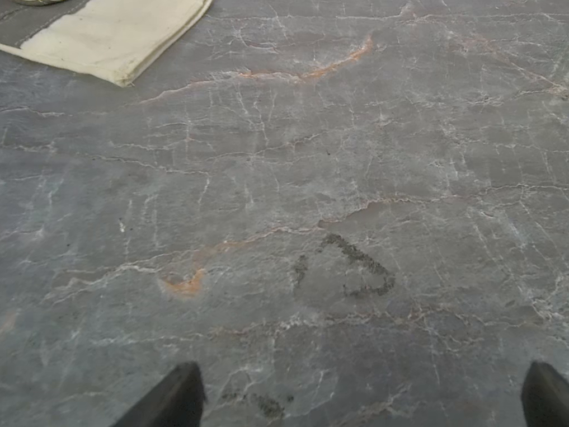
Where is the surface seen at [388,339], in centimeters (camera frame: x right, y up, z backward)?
(4.7, -5.3, -16.9)

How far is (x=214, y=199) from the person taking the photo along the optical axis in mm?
220

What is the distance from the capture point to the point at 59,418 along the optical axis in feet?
0.566

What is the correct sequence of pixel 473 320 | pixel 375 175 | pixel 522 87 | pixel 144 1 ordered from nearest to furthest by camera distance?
pixel 473 320 → pixel 375 175 → pixel 522 87 → pixel 144 1

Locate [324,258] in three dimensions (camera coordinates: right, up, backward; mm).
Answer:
(22, -21, -193)

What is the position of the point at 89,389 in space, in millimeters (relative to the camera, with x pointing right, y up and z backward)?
(-74, -63, -176)

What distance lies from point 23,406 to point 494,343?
0.192 meters

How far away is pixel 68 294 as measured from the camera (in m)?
0.200

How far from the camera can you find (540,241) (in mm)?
183

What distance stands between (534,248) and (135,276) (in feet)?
0.660

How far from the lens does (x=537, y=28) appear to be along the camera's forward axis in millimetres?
287

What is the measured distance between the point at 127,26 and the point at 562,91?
334 mm

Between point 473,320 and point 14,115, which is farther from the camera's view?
point 14,115

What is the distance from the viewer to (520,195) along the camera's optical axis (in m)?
0.199

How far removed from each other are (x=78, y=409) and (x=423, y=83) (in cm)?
25.3

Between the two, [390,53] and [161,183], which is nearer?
[161,183]

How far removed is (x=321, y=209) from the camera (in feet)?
0.685

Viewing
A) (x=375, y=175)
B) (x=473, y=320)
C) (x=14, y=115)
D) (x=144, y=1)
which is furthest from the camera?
(x=144, y=1)

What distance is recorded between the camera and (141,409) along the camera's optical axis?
0.089 metres

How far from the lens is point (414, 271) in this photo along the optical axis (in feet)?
0.603

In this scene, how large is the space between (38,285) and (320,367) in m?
0.134

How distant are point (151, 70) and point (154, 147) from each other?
7.2 cm

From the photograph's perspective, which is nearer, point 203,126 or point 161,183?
point 161,183
